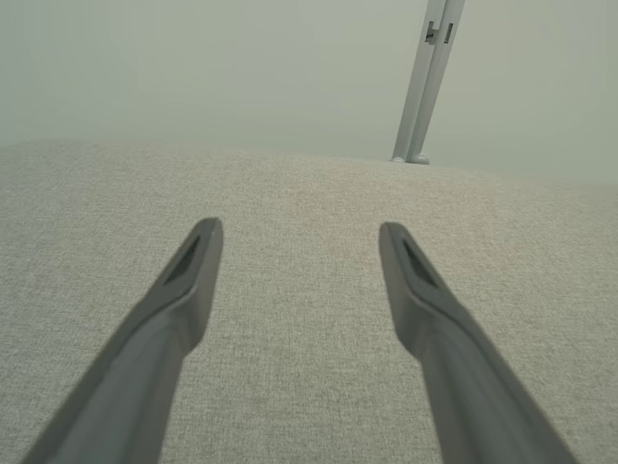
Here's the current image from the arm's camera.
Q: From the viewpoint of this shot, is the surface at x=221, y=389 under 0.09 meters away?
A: No.
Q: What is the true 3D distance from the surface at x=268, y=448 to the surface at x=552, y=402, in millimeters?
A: Approximately 158 millimeters.
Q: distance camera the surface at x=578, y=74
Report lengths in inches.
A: Looks like 29.5 inches.
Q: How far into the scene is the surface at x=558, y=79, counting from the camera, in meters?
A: Roughly 0.752 meters from the viewpoint.
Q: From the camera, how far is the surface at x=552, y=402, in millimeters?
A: Estimated at 225 millimeters.
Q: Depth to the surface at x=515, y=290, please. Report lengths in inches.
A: About 11.5 inches from the camera.
